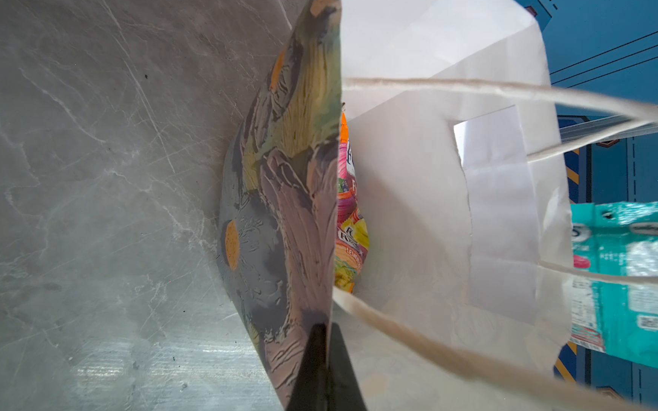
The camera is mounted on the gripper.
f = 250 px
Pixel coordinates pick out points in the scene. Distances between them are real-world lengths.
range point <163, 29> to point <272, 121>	26.4 centimeters
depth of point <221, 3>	30.3 centimeters
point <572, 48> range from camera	49.5 centimeters
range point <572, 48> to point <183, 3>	69.2 centimeters
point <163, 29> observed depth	27.4 centimeters
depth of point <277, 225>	12.1 centimeters
